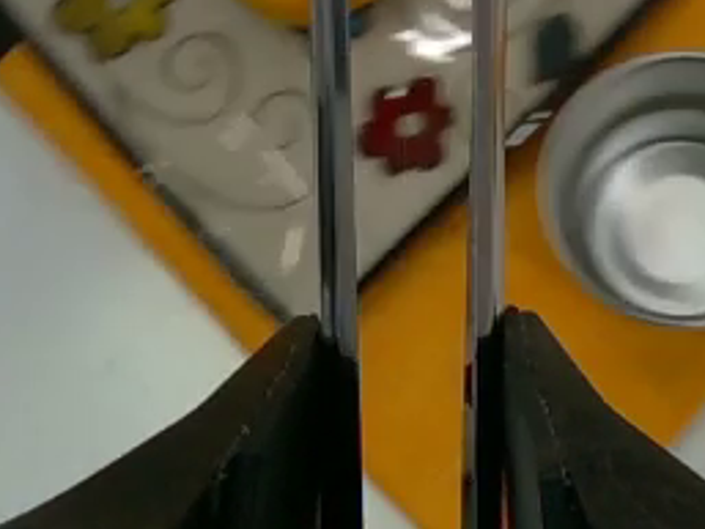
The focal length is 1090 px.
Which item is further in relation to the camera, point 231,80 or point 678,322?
point 231,80

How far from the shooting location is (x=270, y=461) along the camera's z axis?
0.10m

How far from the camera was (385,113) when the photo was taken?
1.253ft

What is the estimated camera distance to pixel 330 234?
0.37 meters

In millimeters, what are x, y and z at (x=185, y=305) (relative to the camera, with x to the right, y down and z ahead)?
(-60, 15, 406)

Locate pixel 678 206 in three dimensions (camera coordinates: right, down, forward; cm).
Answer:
(11.2, -2.0, 36.2)

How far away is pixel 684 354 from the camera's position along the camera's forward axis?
0.35m

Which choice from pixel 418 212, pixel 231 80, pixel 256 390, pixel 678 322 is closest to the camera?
pixel 256 390

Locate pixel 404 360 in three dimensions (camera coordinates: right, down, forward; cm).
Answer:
(1.8, 3.2, 37.5)

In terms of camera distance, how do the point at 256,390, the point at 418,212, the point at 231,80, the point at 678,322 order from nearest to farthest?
1. the point at 256,390
2. the point at 678,322
3. the point at 418,212
4. the point at 231,80

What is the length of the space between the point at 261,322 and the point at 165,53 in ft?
0.35

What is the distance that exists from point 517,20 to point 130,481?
30.8cm

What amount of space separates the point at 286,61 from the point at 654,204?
14.1 cm

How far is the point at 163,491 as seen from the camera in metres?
0.09

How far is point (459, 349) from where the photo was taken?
371mm

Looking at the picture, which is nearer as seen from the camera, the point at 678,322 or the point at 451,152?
the point at 678,322

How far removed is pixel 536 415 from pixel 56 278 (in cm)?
34.3

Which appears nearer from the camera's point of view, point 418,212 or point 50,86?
point 418,212

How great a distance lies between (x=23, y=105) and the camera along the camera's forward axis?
42.7 centimetres

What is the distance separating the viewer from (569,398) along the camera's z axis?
10.6 centimetres

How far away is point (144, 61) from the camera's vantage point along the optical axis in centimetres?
40.7

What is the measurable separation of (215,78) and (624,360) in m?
0.18

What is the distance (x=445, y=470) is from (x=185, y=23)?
0.19 m
